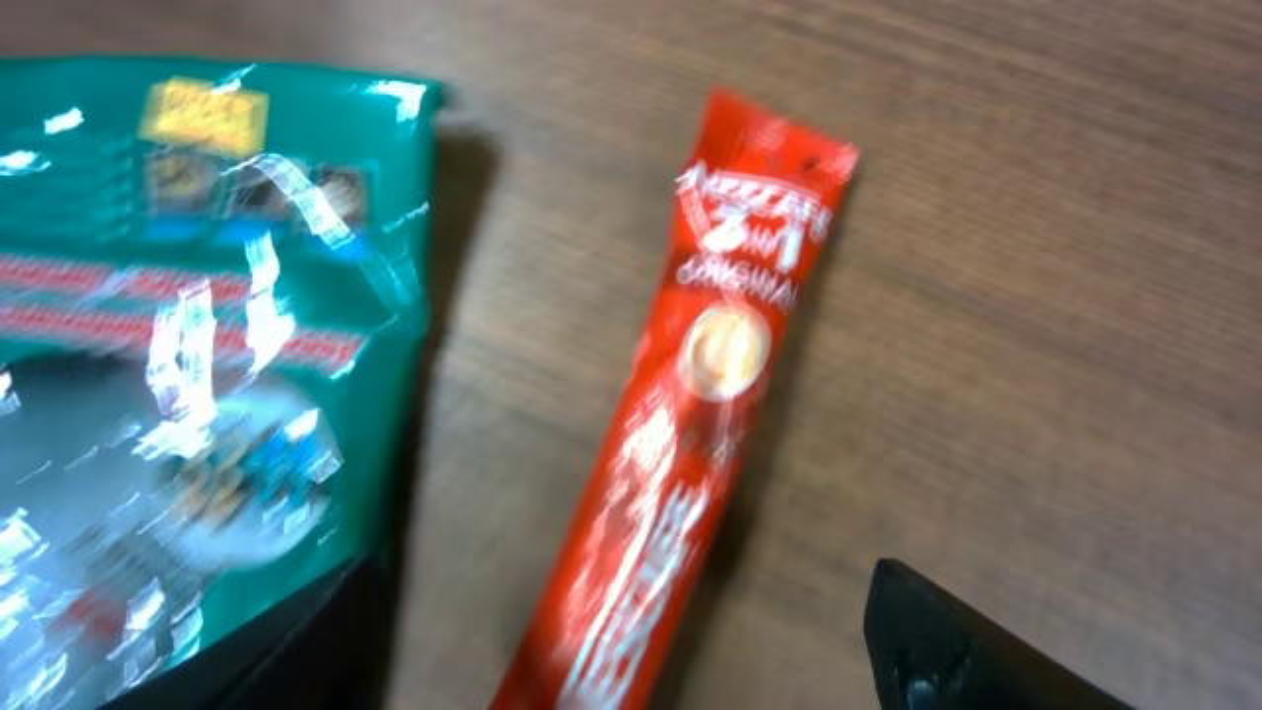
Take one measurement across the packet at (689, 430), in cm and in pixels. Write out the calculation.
Actual size ≈ 2.4 cm
Opposite edges: (619, 404), (739, 449)
Size in the image = √((739 − 619)² + (449 − 404)²) = 128 px
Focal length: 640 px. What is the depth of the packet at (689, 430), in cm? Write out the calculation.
Depth = focal length × actual size / size in the image = 640 × 2.4 / 128 = 12.0 cm
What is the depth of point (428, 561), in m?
0.128
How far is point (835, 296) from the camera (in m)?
0.131
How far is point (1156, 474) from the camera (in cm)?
12.0
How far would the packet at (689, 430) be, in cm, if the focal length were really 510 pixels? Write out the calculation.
Depth = focal length × actual size / size in the image = 510 × 2.4 / 128 = 9.6 cm
